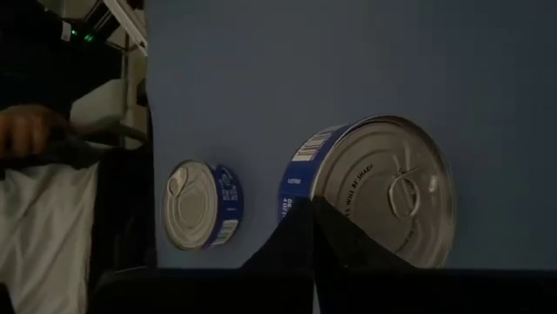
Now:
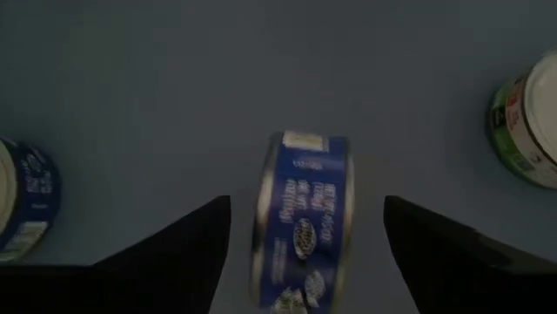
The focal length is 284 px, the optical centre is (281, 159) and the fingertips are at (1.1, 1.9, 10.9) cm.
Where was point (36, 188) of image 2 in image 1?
[228, 197]
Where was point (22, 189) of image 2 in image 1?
[220, 199]
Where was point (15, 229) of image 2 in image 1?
[220, 225]
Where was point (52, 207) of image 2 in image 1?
[239, 208]
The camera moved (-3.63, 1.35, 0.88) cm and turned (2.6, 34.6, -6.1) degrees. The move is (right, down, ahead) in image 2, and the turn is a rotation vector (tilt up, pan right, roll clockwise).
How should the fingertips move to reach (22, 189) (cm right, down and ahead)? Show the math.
Match in image 1: (220, 199)
Lens distortion: too large to triangulate
Depth by eye ≈ 15.9 cm
Right of the camera ≈ -14.7 cm
Down from the camera ≈ 1.7 cm
Offset = (right, down, depth) - fingertips = (-14.7, 1.7, 15.9) - (1.1, 1.9, 10.9) = (-15.8, -0.2, 5.0) cm
Between the fingers? no
